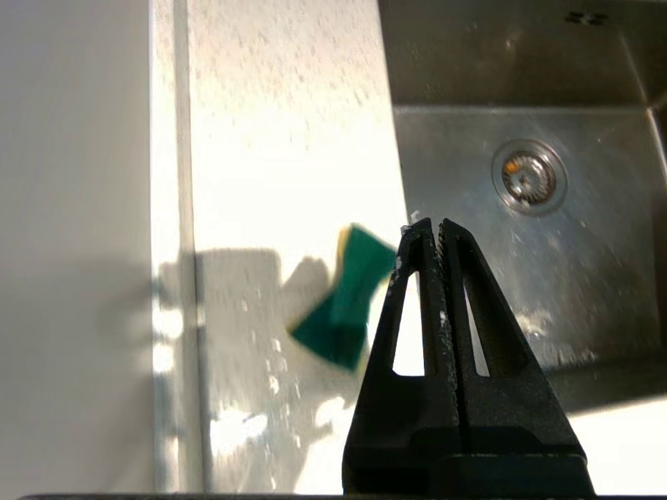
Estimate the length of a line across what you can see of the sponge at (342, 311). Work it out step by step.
Real span ≈ 9.0 cm
Edges: (319, 356), (380, 239)
Span in the image = √((380 − 319)² + (356 − 239)²) = 132 px
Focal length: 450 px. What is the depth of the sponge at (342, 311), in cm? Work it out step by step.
Distance = focal length × real span ÷ span in the image = 450 × 9.0 ÷ 132 = 30.7 cm
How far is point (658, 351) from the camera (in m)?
0.60
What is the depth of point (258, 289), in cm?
30.1
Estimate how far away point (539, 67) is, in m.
0.58
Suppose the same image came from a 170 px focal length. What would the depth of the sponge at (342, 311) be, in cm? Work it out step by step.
Distance = focal length × real span ÷ span in the image = 170 × 9.0 ÷ 132 = 11.6 cm
